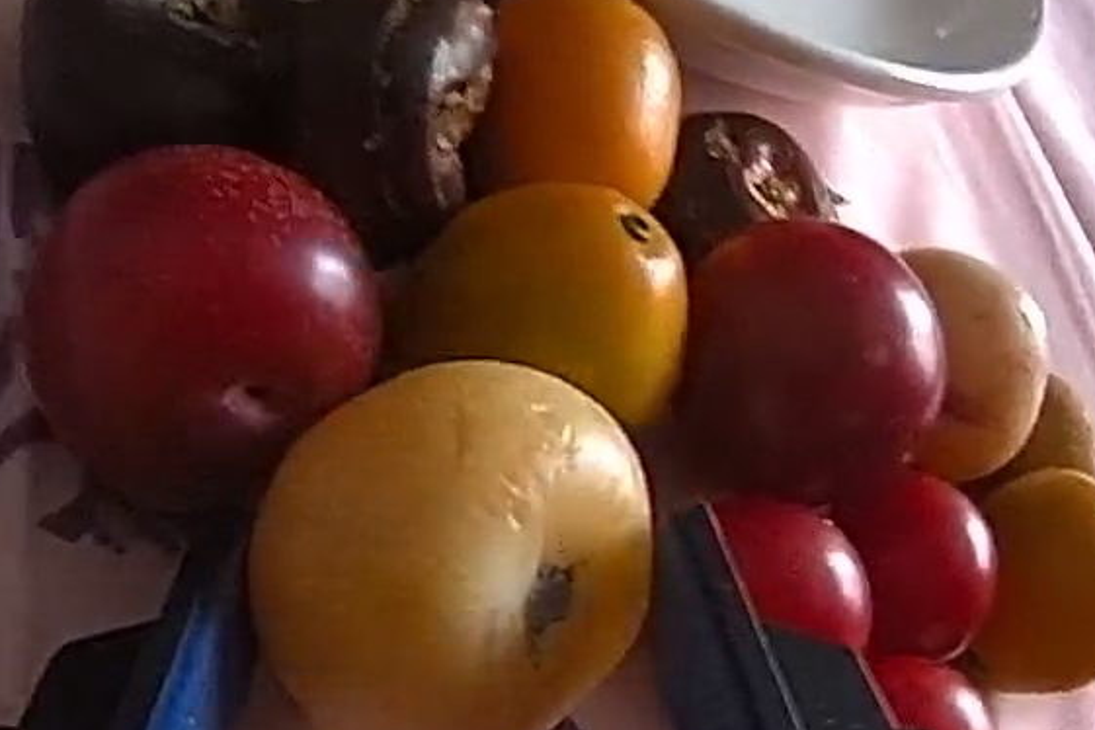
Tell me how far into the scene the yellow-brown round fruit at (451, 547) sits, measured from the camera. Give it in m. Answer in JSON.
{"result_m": 0.108}
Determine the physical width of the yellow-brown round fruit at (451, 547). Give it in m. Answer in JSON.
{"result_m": 0.042}
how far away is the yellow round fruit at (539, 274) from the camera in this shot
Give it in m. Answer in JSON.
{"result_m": 0.141}
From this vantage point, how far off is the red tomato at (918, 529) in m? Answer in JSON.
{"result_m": 0.155}
